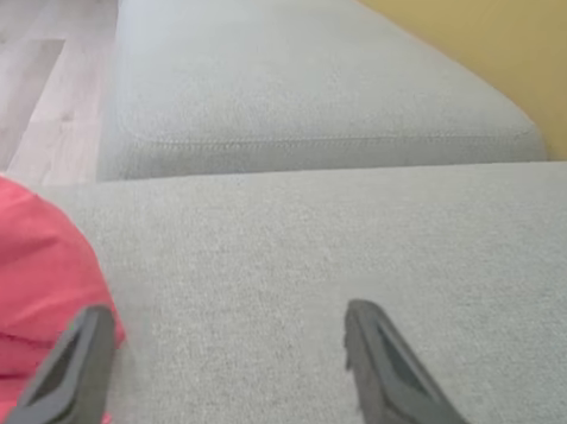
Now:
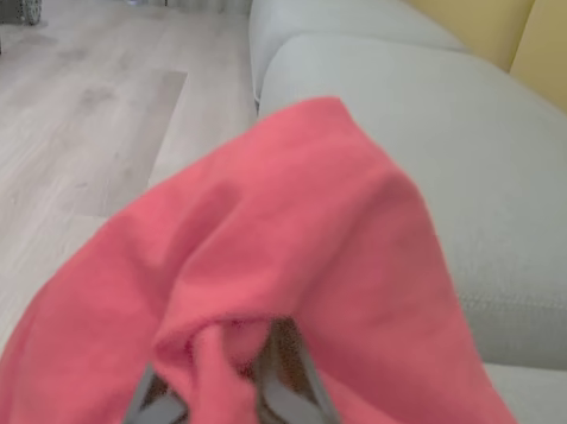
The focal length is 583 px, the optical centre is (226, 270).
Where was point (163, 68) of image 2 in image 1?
[42, 37]
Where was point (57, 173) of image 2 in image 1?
out of view
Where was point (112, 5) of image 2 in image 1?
out of view
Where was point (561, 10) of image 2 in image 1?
out of view
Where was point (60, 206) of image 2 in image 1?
out of view
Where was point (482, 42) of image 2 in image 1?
out of view
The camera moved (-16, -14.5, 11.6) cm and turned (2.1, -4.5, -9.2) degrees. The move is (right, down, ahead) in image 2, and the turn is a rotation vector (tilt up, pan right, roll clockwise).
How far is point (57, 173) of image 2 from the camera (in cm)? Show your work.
In image 1: out of view, so can't triangulate
Estimated depth ~ 143.2 cm
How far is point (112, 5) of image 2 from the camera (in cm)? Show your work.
In image 1: out of view, so can't triangulate
Estimated depth ~ 328.8 cm
